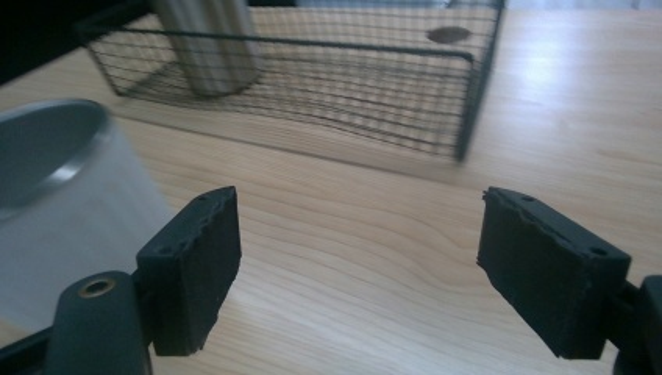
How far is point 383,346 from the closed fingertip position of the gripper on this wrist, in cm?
8.5

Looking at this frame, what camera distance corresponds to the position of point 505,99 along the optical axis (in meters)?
0.286

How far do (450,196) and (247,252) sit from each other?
0.134 m

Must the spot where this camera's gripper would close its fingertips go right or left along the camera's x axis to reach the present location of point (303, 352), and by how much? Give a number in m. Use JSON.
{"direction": "left", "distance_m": 0.022}

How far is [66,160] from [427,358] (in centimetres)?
20.4

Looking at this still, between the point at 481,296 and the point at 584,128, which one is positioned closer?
the point at 481,296

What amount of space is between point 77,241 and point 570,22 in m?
0.480

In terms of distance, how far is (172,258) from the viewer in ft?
0.204

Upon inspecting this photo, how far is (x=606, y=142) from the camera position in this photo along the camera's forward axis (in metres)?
0.234

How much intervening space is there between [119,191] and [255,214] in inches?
4.02

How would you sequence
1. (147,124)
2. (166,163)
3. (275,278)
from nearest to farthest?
(275,278) < (166,163) < (147,124)

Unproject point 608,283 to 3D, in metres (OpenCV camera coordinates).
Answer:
(0.051, 0.018, 0.062)

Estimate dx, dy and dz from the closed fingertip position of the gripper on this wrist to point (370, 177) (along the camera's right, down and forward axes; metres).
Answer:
(0.020, -0.013, 0.129)

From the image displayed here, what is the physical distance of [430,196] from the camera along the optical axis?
22.2cm

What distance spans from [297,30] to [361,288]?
40.1 centimetres

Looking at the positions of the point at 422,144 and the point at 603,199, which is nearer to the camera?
the point at 603,199

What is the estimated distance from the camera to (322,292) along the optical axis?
0.183 m

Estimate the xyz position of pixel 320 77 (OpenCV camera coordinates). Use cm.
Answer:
(-1.0, -11.5, 35.6)

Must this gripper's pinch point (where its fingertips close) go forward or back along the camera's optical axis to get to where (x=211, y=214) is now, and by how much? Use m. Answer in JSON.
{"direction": "back", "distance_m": 0.034}

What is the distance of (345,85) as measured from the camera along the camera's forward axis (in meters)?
0.337

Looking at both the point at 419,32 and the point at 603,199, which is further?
the point at 419,32

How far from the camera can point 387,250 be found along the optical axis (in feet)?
0.647

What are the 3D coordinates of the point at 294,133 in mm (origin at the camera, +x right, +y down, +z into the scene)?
(-31, -46, 291)

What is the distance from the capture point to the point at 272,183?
0.250 metres

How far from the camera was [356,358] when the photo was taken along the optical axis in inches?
6.21

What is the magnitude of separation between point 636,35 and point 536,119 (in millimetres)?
185

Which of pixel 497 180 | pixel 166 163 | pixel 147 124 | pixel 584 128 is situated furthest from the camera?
pixel 147 124
